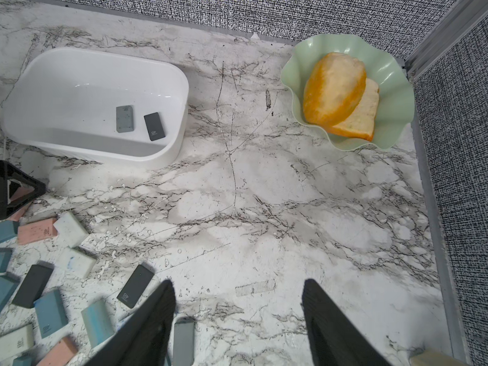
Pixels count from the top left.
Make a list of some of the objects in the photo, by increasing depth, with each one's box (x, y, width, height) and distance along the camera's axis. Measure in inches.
- blue rectangular block: [81, 300, 33, 48]; 10.1 in
- blue rectangular block: [34, 289, 34, 49]; 10.2 in
- black rectangular block: [12, 264, 41, 45]; 10.5 in
- black rectangular block: [117, 265, 37, 44]; 11.0 in
- white rectangular block: [60, 248, 36, 31]; 11.0 in
- bread slice: [303, 52, 63, 74]; 12.7 in
- bread slice: [325, 79, 54, 62]; 13.6 in
- green scalloped bowl: [281, 34, 134, 117]; 14.0 in
- black rectangular block: [144, 113, 21, 28]; 14.0 in
- white plastic basin: [1, 48, 188, 121]; 14.7 in

